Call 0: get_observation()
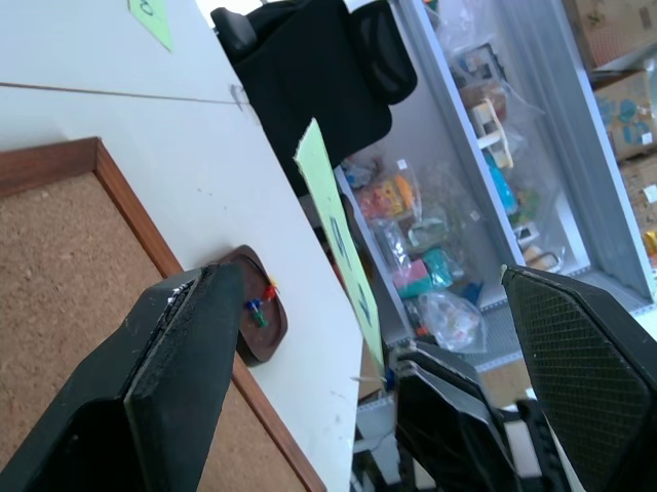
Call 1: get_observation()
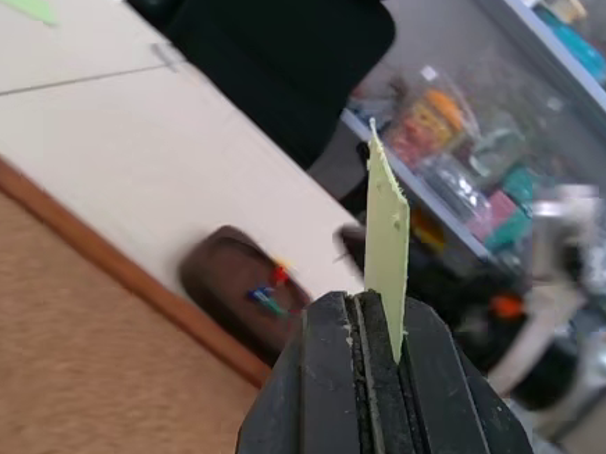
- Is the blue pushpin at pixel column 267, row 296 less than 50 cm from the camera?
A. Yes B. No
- A
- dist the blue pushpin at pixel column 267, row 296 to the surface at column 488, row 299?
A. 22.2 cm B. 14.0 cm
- B
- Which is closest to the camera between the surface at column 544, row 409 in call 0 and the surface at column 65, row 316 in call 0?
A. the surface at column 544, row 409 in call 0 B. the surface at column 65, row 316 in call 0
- A
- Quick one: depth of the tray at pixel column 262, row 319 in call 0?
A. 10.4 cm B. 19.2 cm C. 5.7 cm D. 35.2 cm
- D
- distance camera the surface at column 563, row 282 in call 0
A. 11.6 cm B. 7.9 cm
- B
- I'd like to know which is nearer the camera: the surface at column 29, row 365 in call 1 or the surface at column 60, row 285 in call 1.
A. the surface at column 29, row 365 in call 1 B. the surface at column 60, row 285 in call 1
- A
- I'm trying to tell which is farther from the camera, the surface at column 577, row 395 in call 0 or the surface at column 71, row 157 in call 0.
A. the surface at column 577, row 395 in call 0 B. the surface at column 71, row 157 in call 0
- B
